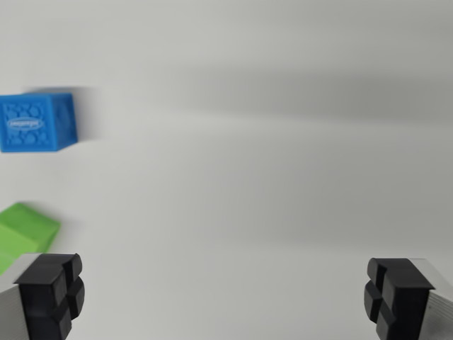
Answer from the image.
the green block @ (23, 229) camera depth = 36.9 cm.
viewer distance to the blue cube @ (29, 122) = 33.3 cm.
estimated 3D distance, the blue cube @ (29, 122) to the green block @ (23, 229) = 11.4 cm.
